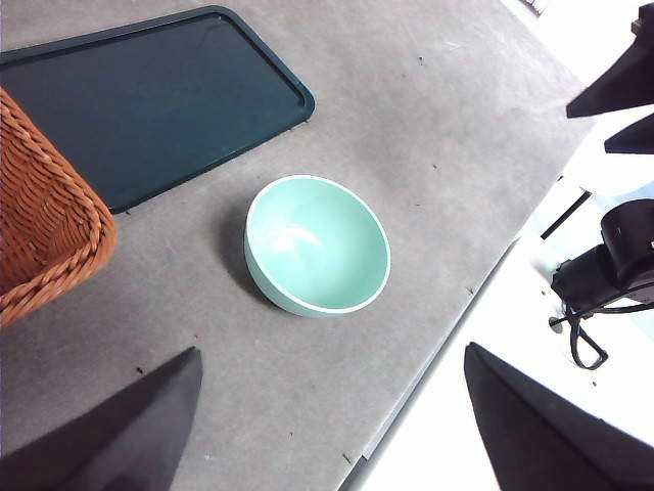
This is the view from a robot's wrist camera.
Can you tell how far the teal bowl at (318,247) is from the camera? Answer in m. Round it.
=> 0.42 m.
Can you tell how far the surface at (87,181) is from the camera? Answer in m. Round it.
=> 0.35 m.
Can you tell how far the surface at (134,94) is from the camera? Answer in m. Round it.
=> 0.41 m.
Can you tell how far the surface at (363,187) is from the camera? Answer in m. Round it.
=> 0.49 m.
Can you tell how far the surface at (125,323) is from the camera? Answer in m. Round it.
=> 0.32 m.
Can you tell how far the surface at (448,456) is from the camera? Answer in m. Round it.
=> 0.38 m.
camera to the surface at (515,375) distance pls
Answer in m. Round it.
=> 0.10 m.
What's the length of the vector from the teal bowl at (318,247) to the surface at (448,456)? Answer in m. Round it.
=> 0.20 m.
